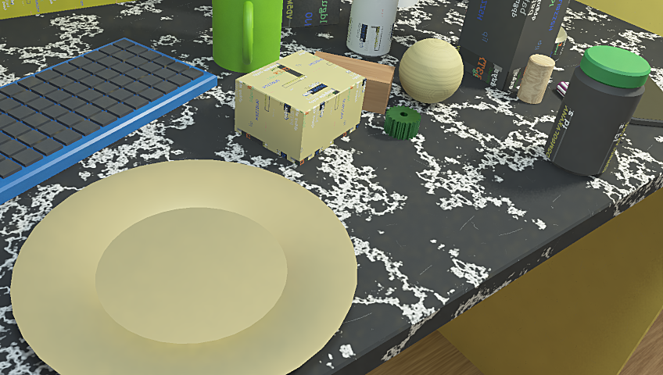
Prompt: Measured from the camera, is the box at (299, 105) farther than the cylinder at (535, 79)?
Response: No.

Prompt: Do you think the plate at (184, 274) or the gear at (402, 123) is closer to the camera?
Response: The plate.

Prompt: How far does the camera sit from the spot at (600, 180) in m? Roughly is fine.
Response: 0.56 m.

